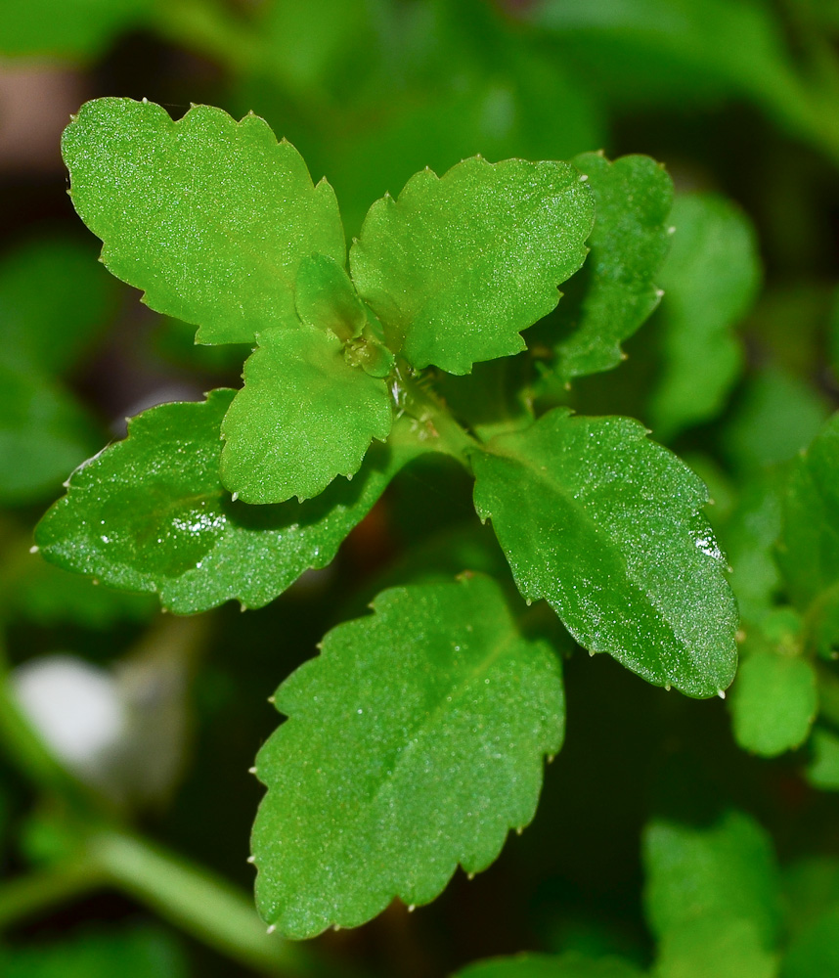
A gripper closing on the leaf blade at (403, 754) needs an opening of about 2.2 centimeters.
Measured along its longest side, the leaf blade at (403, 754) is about 3.2 centimeters.
